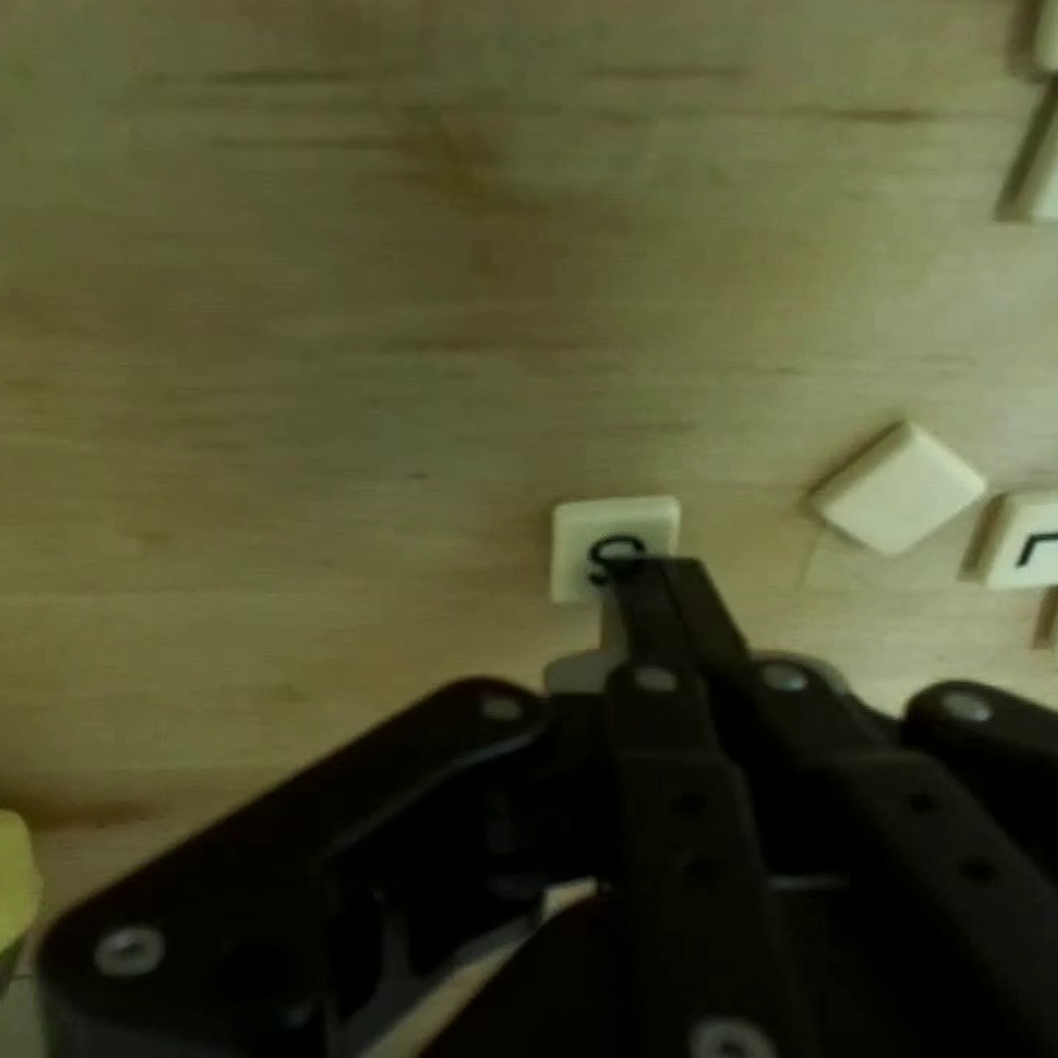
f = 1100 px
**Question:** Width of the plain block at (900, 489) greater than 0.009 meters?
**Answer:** Yes

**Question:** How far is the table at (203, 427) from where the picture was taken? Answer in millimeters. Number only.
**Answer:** 149

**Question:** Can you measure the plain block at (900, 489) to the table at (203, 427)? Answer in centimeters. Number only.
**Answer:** 10.2

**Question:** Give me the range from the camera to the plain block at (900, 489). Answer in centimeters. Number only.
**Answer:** 16.4

